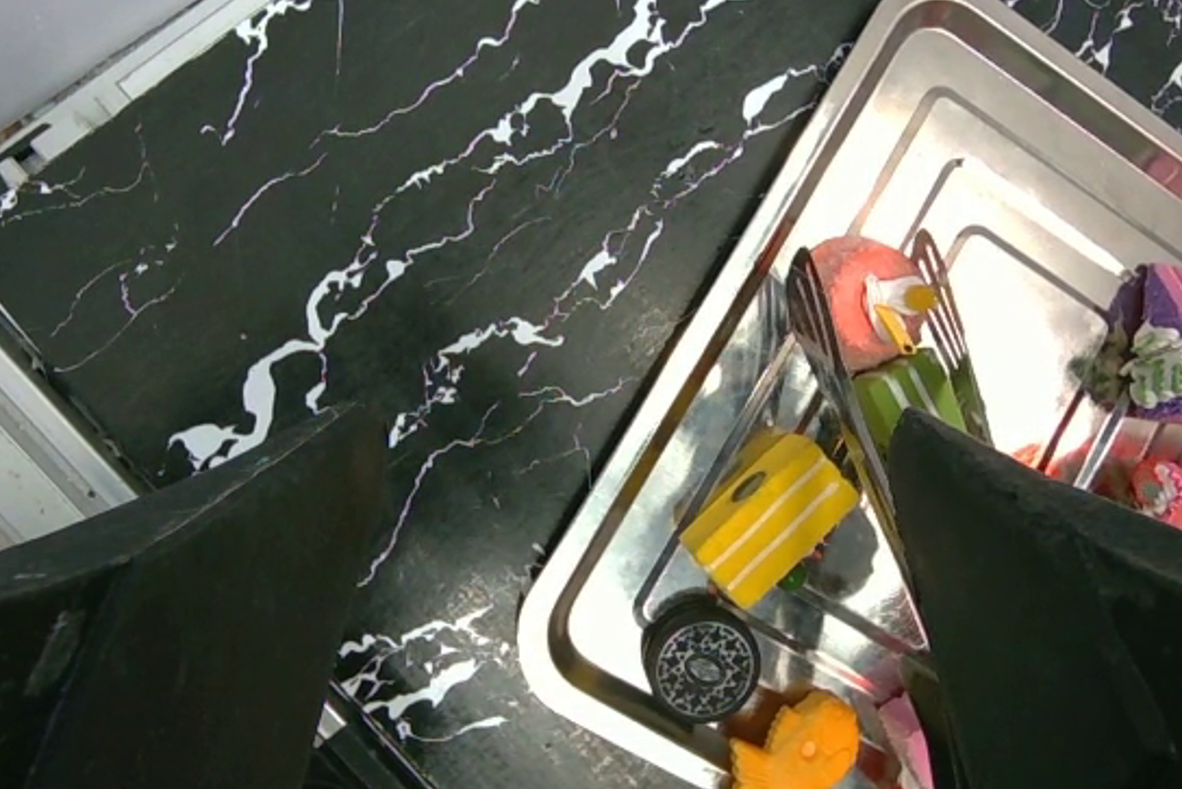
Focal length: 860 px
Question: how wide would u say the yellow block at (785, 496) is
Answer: The yellow block at (785, 496): about 0.042m.

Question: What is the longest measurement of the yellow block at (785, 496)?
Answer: Maybe 0.063m.

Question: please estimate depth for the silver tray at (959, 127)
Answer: About 0.373m from the camera.

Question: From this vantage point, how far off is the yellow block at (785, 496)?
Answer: Roughly 0.327m.

